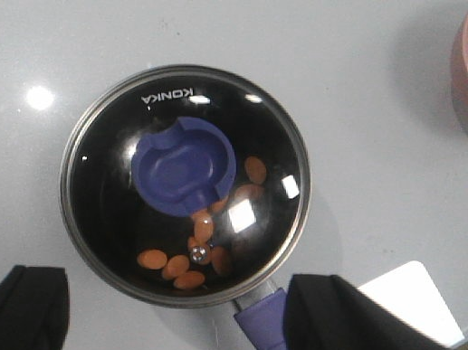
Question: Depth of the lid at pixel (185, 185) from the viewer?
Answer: 25.8 centimetres

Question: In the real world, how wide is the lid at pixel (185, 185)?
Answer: 17.0 centimetres

